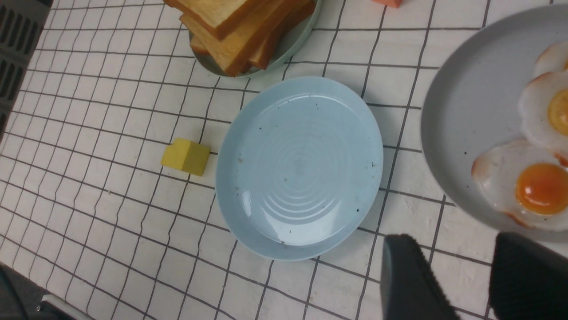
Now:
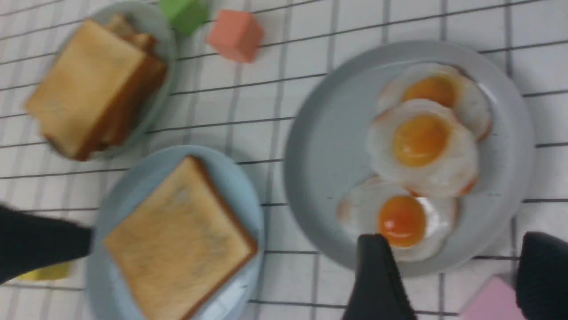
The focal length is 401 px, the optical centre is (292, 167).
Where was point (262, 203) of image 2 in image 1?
[385, 145]
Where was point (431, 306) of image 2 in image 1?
hidden
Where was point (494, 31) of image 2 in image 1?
out of view
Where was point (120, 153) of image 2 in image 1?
[254, 76]
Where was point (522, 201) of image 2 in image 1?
out of view
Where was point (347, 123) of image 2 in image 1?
[495, 81]
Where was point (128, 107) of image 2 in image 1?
[275, 32]
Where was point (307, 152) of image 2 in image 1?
[444, 103]
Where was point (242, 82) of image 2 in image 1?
[386, 26]
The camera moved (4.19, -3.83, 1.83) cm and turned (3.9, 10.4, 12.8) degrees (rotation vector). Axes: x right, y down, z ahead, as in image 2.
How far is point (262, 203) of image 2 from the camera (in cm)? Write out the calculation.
Same point in image 1: (385, 145)
Lens distortion: small
Corrected for the turn = (385, 145) rotated by (-3.9, -10.4, -12.8) degrees = (307, 161)
Disparity in x = 307 - 262 = 45 px
Pixels from centre = 307 - 292 = 15 px
Depth = (focal length * move right - pixels from centre * move ahead) / disparity = (401 * 4.19 - 15 * 1.83) / 45 = (1680.19 - 27.45) / 45 = 1652.74 / 45 = 36.7 cm
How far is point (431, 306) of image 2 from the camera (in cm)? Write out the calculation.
Same point in image 1: hidden, so can't triangulate
Estimated depth: about 29.6 cm
